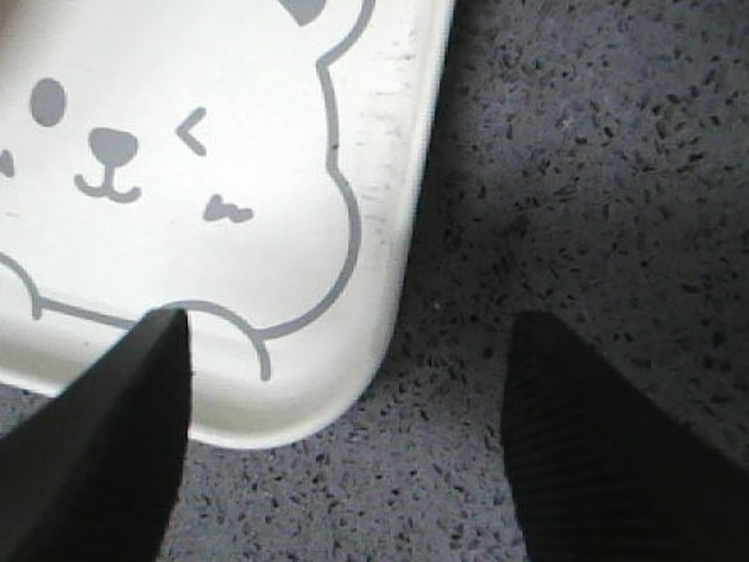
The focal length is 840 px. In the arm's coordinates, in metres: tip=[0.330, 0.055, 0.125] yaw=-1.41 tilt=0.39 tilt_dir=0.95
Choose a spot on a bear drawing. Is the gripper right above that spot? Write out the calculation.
Bear drawing: pixel (136, 146)
Where the gripper would land: (420, 291)
Error right in the image ≈ -0.063 m
Error up in the image ≈ 0.026 m
Image right, in the arm's axes = (cos(yaw), sin(yaw)) = (cos(-1.41), sin(-1.41)) = (0.160, -0.987)
Image up, in the arm's axes = (-sin(yaw), cos(yaw)) = (0.987, 0.160)
Move = error right × image right + error up × image up = -0.063 × (0.160, -0.987) + 0.026 × (0.987, 0.160) = (0.016, 0.066) m
Target = tip + move = (0.330, 0.055) + (0.016, 0.066) = (0.346, 0.121) m
Distance to move = √(0.016² + 0.066²) = 0.068 m
Lined up (within 0.02 m)? 0.068 ≥ 0.02, so no
